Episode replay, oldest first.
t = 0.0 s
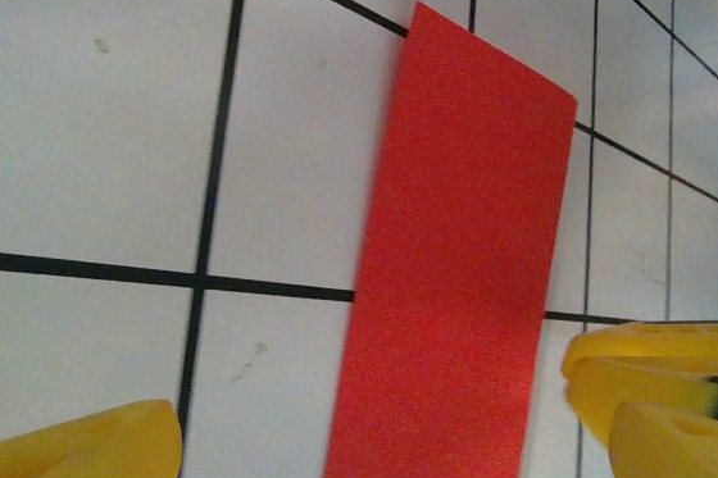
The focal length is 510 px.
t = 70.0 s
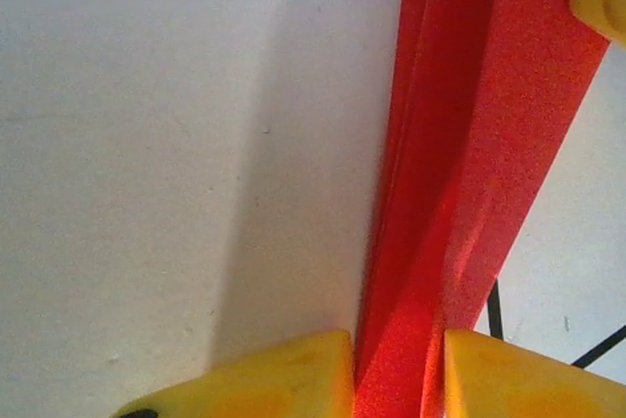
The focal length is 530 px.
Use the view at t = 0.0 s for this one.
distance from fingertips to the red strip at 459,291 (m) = 0.11
